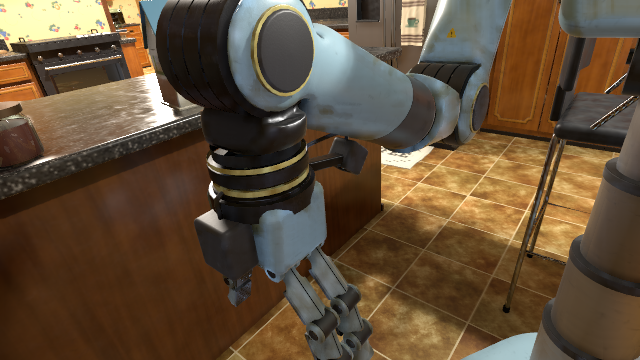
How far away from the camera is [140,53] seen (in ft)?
25.562

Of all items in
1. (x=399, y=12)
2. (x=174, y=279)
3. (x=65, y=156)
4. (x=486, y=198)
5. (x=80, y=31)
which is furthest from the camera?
(x=80, y=31)

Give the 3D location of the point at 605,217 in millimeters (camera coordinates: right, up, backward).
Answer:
(433, -57, -533)

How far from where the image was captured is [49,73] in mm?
3106

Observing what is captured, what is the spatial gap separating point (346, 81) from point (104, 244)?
2.924 ft

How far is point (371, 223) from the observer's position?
77.40 inches

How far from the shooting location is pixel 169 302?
1.071 m

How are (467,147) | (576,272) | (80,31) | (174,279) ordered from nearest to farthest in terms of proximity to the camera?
(576,272)
(174,279)
(467,147)
(80,31)

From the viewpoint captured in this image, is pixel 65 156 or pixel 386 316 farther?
pixel 386 316

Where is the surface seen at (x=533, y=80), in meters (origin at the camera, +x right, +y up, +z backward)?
(1.589, 0.741, -2.616)

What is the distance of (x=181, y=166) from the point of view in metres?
0.992

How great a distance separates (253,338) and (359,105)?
1329 mm

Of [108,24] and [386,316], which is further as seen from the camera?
[108,24]

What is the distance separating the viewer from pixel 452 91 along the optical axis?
36.9 cm

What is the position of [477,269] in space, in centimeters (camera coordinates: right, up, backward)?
(71.2, -40.5, -158.9)

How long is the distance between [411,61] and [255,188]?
2.614 m

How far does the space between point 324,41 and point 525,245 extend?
127.8 centimetres

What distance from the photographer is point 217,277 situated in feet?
3.930

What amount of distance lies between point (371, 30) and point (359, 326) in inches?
107.63

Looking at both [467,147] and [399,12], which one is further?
[467,147]

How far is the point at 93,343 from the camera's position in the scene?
919 millimetres

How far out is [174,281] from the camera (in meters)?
1.067

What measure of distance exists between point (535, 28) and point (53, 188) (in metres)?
2.922
